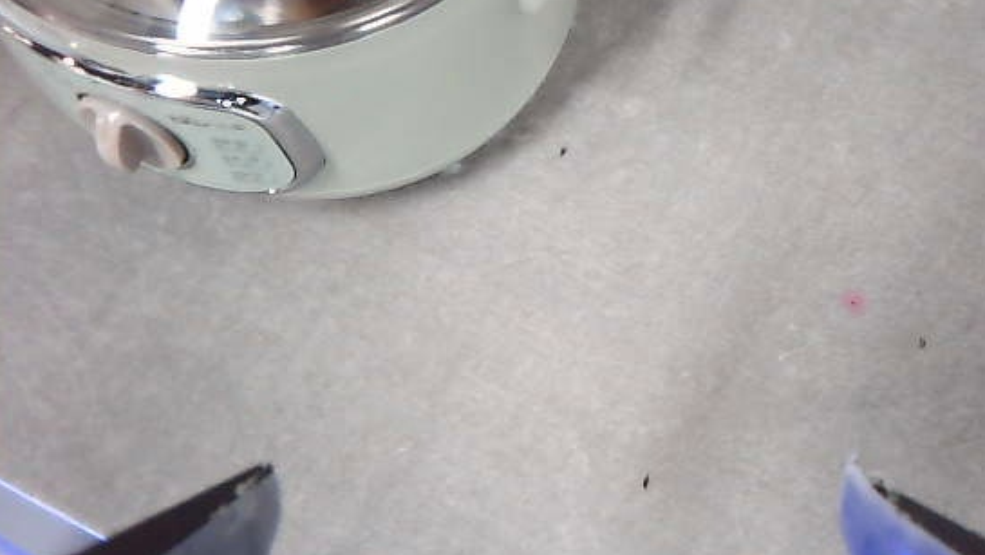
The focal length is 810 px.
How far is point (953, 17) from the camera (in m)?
0.440
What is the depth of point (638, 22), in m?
0.430
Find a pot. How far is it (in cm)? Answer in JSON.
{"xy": [400, 98], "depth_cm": 31.1}
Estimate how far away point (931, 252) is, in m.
0.409
